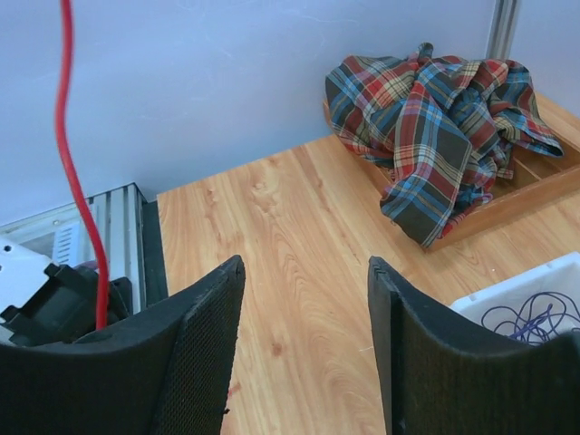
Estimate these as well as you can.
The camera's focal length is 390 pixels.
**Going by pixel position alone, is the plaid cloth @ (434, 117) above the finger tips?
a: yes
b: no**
a

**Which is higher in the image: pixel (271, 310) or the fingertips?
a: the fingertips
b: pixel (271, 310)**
a

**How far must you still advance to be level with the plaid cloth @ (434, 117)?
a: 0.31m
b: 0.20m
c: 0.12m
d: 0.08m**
a

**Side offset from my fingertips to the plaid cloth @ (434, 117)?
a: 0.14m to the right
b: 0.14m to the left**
a

